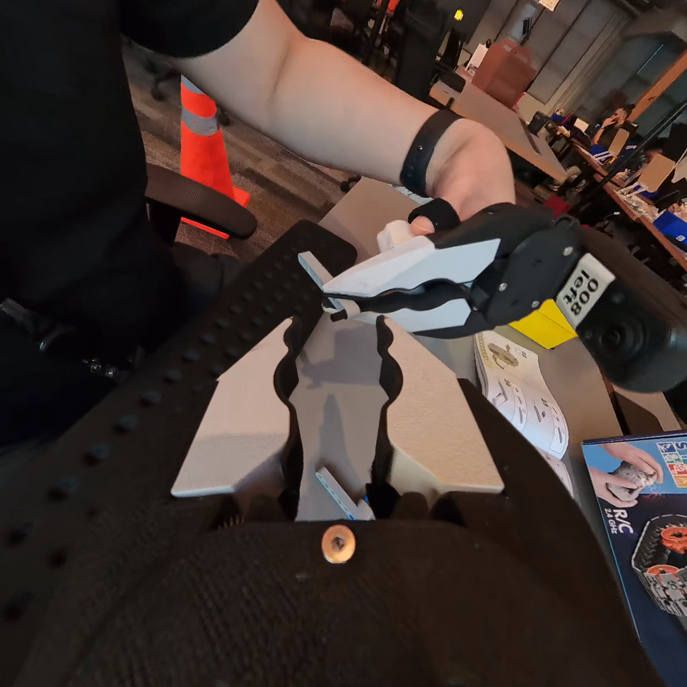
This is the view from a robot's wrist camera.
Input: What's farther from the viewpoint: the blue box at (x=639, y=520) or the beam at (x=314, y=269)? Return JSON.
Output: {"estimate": "blue box"}
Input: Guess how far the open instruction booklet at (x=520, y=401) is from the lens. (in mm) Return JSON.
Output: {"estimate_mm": 367}
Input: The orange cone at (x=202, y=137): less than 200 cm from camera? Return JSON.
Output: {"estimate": true}
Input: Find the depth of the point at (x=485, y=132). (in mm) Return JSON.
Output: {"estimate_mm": 216}
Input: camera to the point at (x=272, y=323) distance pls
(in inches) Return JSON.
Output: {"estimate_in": 11.3}
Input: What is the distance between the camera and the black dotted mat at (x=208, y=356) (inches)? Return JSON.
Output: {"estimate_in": 9.5}
